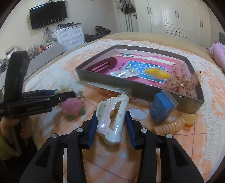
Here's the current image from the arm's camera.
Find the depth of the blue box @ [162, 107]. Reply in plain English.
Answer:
The depth is 9.6 cm.
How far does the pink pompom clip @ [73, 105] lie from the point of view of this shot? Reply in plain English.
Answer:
The depth is 13.4 cm.
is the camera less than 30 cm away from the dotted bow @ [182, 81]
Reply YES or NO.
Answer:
YES
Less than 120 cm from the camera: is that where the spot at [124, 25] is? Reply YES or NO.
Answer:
NO
